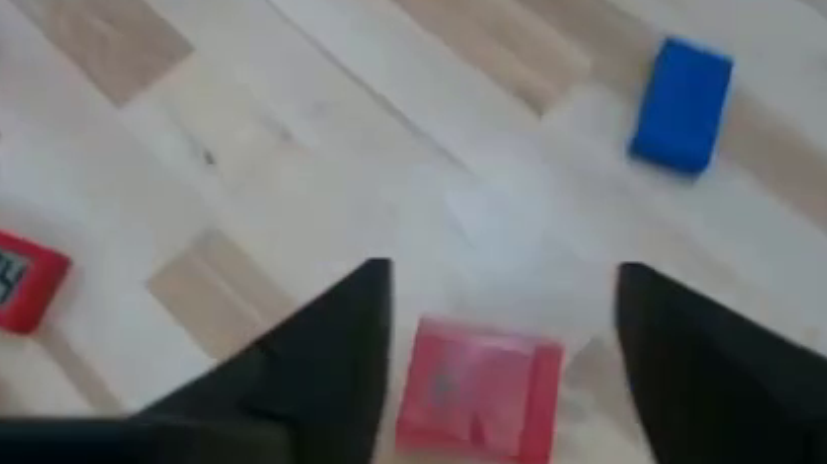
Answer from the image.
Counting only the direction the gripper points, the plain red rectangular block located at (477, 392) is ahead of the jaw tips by 9.9 centimetres.
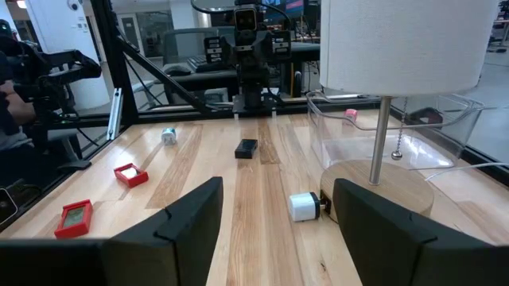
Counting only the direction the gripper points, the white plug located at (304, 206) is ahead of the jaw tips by 18.7 centimetres.
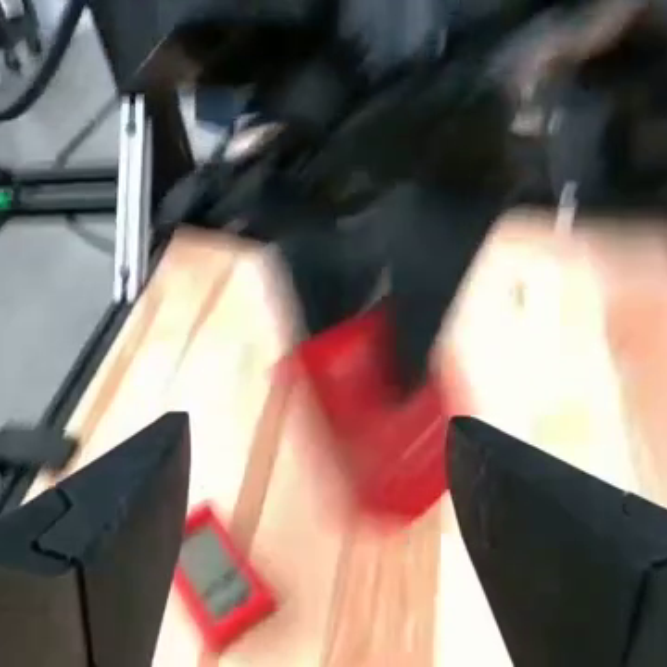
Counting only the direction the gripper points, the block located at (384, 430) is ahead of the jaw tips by 5.6 centimetres.
